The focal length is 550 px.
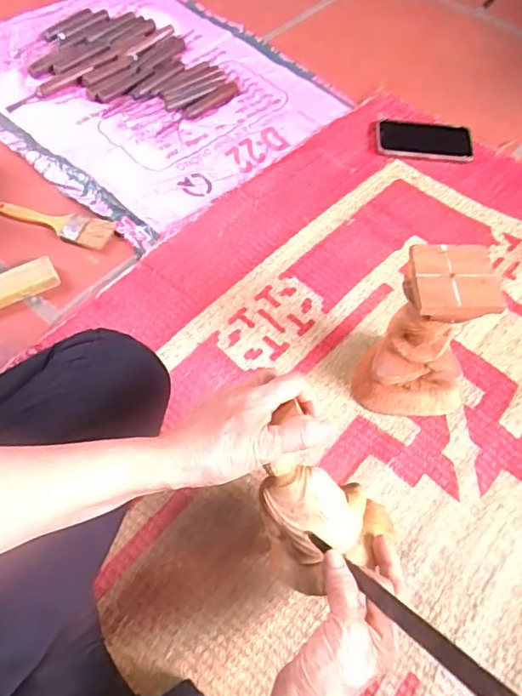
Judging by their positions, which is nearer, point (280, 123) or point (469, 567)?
point (469, 567)

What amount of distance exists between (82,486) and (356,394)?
352 mm

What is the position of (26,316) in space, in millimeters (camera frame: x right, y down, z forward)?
(-292, -40, 681)

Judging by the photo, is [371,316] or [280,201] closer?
[371,316]

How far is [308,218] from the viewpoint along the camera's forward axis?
2.487 ft

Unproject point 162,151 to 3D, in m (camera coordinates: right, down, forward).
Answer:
(-0.148, -0.297, 0.824)

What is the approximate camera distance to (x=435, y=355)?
59.1cm

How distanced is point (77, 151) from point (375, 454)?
631 millimetres

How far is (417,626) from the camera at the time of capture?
1.280 ft

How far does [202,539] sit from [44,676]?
17.8 cm

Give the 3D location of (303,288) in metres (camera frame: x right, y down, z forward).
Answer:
(0.054, -0.075, 0.696)

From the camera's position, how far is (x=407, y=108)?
0.872 m

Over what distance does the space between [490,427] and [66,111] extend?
0.789m

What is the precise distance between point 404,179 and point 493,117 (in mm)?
216

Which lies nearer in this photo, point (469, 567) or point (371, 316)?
point (469, 567)

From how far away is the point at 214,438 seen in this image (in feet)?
1.245

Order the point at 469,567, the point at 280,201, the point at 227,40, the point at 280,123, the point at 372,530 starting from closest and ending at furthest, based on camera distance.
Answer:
the point at 372,530 → the point at 469,567 → the point at 280,201 → the point at 280,123 → the point at 227,40

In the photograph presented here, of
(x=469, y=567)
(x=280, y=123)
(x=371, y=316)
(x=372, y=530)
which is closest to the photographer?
(x=372, y=530)

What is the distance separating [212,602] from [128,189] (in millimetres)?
555

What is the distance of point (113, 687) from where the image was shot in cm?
44.3

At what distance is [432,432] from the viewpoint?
0.606 metres

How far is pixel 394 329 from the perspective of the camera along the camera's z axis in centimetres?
57.9

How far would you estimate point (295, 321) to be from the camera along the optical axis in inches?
26.58
